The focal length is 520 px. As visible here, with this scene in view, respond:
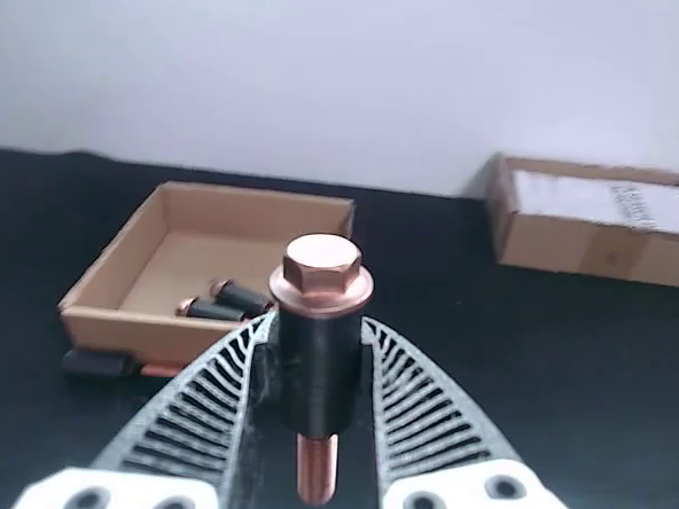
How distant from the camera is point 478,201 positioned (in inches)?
20.76

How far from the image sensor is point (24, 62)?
1.634 ft

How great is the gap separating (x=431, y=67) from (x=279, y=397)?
0.406 meters

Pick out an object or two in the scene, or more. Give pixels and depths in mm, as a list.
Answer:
- black sleeve (314, 375): 119 mm
- copper bolt (319, 274): 109 mm

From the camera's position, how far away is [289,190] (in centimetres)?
52.3

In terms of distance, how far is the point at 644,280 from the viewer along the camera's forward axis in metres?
0.434

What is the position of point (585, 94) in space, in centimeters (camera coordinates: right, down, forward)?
(22.2, -14.5, 46.3)

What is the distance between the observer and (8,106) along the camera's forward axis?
526 millimetres

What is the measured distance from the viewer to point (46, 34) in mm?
480

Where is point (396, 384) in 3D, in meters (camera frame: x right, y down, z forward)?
(0.012, 0.026, 0.105)

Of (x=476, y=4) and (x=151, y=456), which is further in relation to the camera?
(x=476, y=4)

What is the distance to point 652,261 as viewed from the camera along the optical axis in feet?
1.394

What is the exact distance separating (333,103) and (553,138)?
8.37 inches

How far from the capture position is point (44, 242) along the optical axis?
42.6cm

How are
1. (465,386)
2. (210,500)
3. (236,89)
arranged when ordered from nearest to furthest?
(210,500) < (465,386) < (236,89)

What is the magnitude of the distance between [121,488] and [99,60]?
0.504m

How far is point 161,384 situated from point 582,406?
25.7cm
